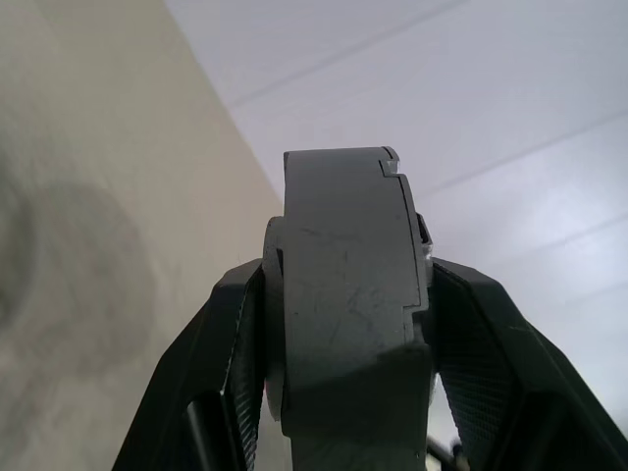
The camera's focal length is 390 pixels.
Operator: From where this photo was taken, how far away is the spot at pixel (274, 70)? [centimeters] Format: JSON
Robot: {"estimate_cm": 70.3}
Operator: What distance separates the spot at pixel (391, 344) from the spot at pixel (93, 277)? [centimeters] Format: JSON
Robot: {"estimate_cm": 19.1}
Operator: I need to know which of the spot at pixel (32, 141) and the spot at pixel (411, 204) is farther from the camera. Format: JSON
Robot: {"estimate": "spot at pixel (32, 141)"}
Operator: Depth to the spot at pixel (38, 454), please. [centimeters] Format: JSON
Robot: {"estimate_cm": 14.1}
